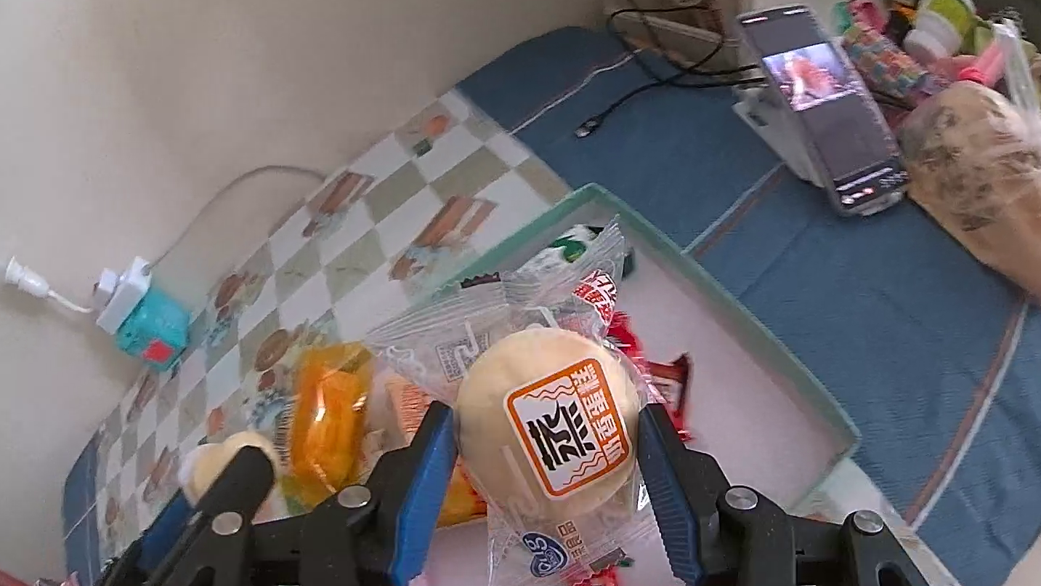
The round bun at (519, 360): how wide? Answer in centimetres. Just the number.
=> 4.6
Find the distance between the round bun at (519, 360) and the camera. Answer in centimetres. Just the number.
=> 11.1
